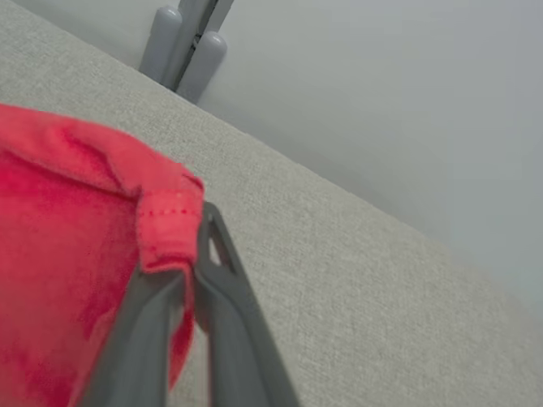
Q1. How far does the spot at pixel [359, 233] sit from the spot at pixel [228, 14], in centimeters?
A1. 35.3 centimeters

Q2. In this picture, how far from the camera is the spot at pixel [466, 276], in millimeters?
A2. 366 millimeters

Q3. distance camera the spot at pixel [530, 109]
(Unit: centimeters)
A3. 51.5 centimeters

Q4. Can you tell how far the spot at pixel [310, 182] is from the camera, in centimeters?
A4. 32.7 centimeters

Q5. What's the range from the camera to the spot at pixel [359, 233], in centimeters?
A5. 32.0 centimeters

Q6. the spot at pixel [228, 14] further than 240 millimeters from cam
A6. yep

